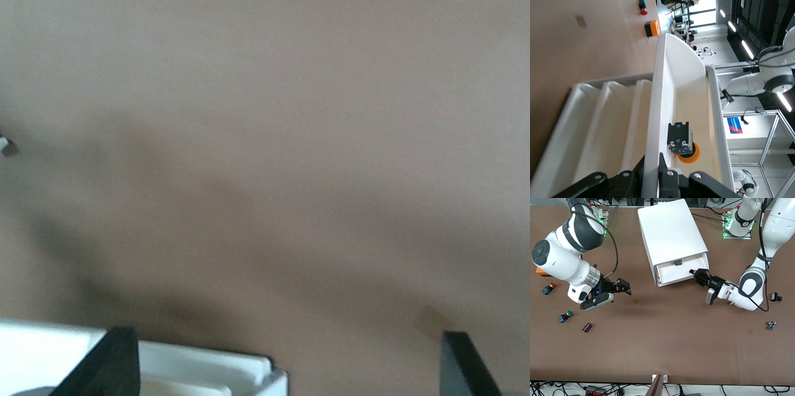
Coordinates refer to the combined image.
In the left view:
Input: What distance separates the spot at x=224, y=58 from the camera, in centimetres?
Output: 53.8 cm
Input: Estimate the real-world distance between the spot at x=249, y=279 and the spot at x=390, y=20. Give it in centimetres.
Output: 28.8 cm
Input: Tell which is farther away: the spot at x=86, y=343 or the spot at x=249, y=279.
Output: the spot at x=249, y=279
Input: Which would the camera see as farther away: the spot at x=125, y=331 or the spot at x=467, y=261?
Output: the spot at x=467, y=261
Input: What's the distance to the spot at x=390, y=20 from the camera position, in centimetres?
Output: 44.9 cm
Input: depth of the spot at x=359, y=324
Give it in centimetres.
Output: 47.8 cm
